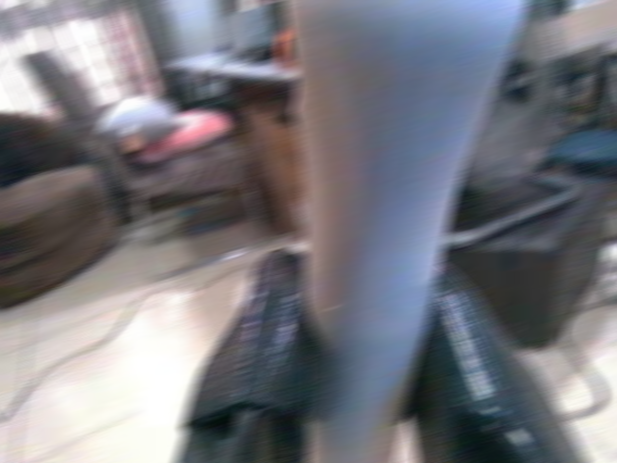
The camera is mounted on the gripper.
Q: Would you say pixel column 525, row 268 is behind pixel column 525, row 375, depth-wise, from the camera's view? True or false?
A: True.
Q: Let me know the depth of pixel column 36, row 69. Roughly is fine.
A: Roughly 121cm from the viewpoint.
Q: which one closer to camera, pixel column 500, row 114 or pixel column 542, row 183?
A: Pixel column 500, row 114 sits closer.
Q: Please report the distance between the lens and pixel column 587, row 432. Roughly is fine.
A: The camera is 81cm from pixel column 587, row 432.
